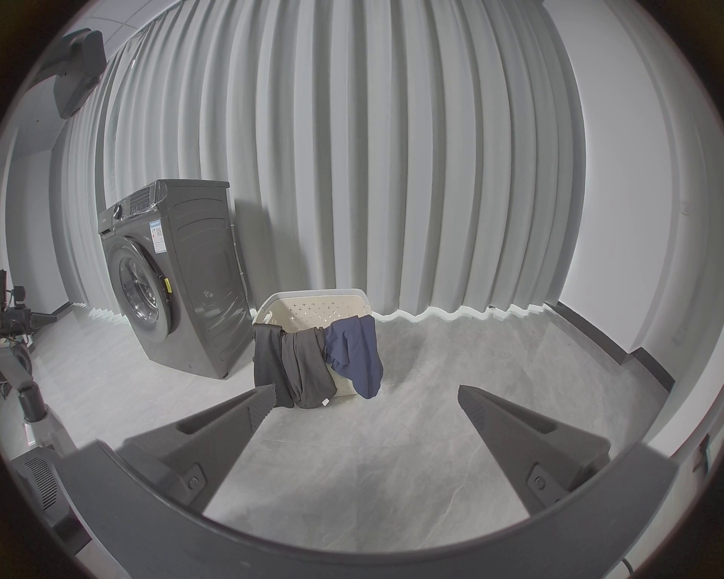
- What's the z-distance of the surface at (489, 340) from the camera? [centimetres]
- around 96.5 centimetres
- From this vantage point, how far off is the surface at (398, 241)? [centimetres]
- around 102.3 centimetres
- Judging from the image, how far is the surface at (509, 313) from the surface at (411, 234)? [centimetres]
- around 91.7 centimetres
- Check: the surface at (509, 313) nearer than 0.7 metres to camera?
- no
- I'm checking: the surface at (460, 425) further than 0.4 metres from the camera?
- yes
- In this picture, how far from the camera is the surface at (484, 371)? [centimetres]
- around 77.4 centimetres
